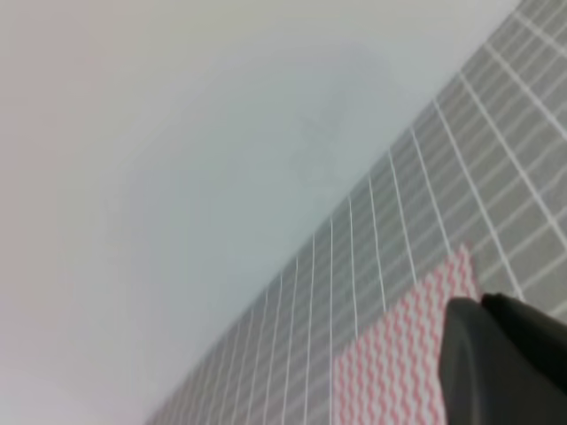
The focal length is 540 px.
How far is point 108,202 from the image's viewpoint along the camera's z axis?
0.84 meters

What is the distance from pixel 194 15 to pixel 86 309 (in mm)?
583

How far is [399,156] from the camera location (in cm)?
71.6

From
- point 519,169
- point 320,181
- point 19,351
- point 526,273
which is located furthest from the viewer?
point 19,351

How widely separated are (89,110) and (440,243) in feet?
1.63

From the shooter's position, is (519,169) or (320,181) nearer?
(519,169)

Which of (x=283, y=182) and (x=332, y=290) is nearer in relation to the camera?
(x=332, y=290)

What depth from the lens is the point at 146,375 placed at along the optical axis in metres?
1.11

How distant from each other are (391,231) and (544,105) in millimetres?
206

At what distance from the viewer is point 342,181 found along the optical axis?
2.631 feet

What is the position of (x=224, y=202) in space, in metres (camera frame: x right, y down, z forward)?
(-0.076, -0.040, 0.831)

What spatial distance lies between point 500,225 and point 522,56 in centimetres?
22.2

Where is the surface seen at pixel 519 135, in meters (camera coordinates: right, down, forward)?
(0.223, -0.085, 0.494)

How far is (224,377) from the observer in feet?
2.90

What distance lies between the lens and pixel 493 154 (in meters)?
0.52

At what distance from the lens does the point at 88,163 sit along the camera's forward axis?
789mm

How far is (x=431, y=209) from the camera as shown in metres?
0.57

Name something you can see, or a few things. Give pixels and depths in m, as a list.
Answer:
- towel (398, 363): 0.473 m
